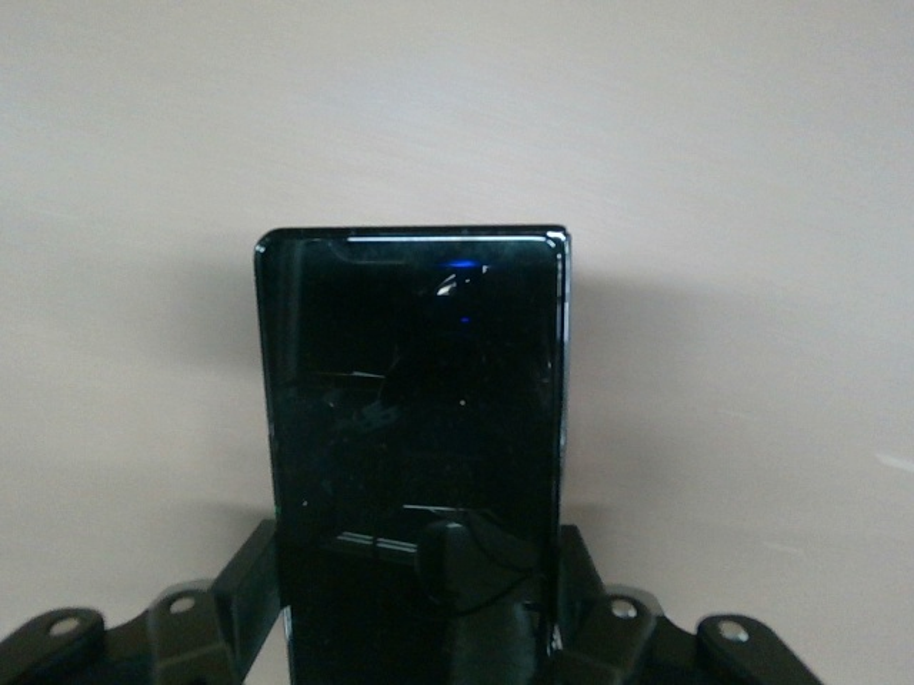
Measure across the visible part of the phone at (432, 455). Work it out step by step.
Real size: about 7.0 cm
Edges: (272, 455), (561, 455)
Apparent size = 561 - 272 = 289 px
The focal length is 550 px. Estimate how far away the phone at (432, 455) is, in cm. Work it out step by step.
Depth = focal length * real size / apparent size = 550 * 7.0 / 289 = 13.3 cm
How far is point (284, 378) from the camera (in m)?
0.130
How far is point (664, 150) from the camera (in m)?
0.154
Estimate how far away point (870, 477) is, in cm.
16.7
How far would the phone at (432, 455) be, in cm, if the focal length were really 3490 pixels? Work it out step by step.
Depth = focal length * real size / apparent size = 3490 * 7.0 / 289 = 84.5 cm
